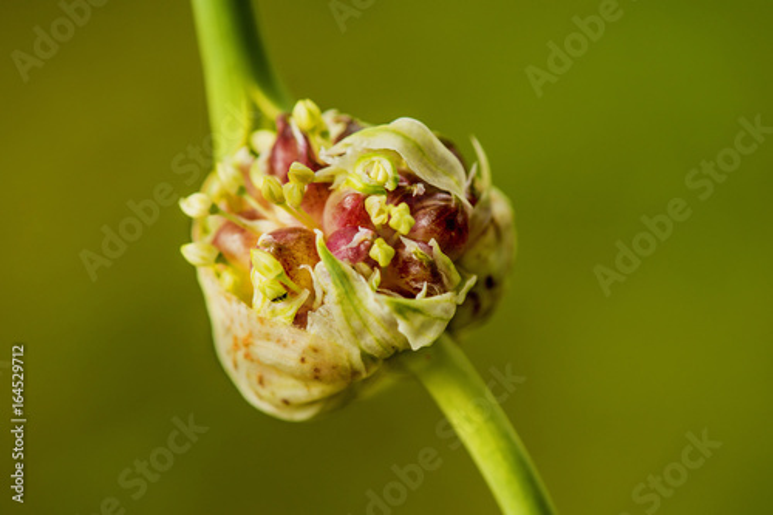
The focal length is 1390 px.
How broad is the dried papery sheath? (Unit: millimeters) Leave out the unit.
30
